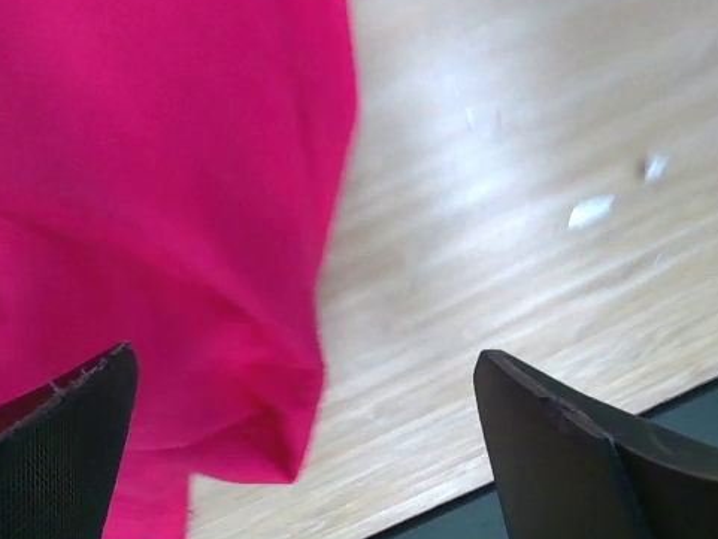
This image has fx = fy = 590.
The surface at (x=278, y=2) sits 0.19 m from the camera.
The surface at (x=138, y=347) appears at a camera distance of 0.21 m.
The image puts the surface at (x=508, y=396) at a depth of 0.13 m.
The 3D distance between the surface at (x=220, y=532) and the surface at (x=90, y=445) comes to 0.14 m.
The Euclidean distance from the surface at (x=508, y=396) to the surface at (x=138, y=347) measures 0.14 m.
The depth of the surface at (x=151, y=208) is 0.19 m.
